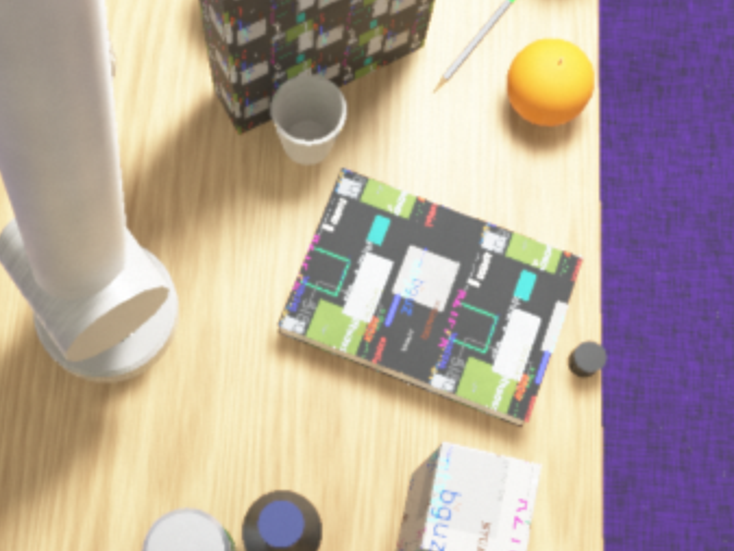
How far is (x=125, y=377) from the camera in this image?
0.990 metres

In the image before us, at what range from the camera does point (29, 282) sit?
846mm

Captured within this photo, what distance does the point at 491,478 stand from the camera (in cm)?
78.7

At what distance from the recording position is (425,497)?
0.820 metres

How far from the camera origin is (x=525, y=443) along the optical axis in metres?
1.012
